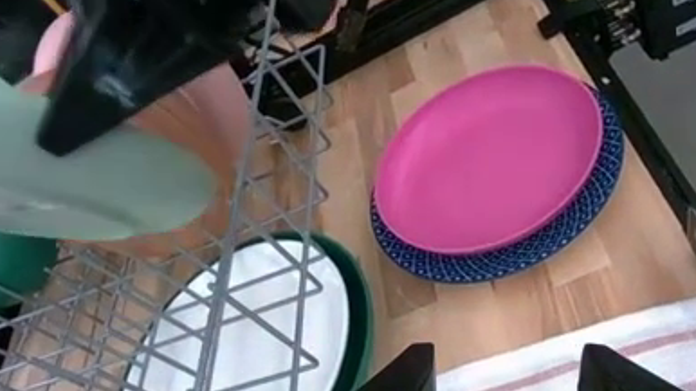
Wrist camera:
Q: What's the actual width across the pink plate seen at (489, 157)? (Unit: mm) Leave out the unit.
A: 194
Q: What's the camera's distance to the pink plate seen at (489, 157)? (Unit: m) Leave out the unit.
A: 0.501
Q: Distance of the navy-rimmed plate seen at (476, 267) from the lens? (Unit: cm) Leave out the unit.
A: 43.7
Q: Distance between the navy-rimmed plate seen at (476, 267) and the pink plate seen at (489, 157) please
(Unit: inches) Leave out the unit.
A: 4.5
